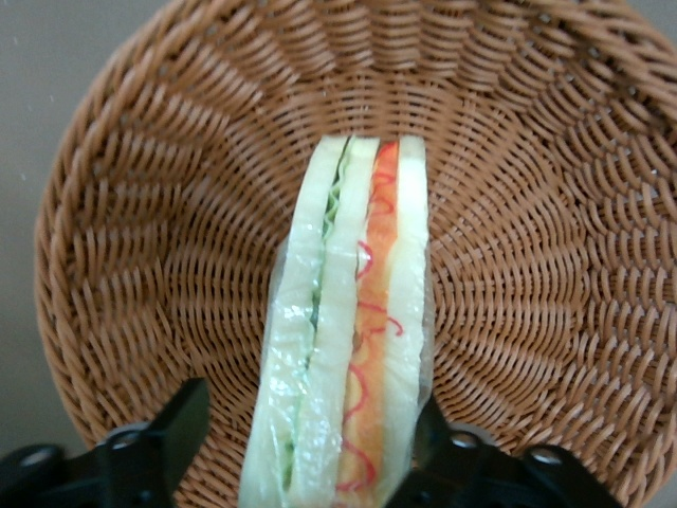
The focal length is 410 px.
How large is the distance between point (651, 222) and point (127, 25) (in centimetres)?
25.7

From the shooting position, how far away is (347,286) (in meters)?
0.140

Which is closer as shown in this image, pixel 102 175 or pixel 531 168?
pixel 102 175

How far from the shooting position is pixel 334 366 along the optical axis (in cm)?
12.6

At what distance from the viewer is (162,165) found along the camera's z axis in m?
0.186

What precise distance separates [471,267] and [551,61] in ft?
0.318

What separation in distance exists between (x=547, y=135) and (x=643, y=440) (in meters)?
0.145

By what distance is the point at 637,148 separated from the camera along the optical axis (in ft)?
0.543

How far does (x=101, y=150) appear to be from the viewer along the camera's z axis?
0.161 meters

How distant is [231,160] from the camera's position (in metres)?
0.200

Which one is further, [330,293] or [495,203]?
[495,203]

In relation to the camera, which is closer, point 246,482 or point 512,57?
point 246,482

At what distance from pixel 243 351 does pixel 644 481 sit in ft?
0.641

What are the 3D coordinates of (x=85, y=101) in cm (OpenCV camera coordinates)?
(-9.6, -6.0, 15.3)

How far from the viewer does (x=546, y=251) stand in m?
0.206

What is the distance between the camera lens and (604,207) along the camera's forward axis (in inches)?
7.49

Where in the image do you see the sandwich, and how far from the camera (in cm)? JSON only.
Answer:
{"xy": [345, 349], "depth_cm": 12.9}

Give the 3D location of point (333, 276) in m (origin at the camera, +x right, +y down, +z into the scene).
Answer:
(-0.003, 0.006, 0.141)
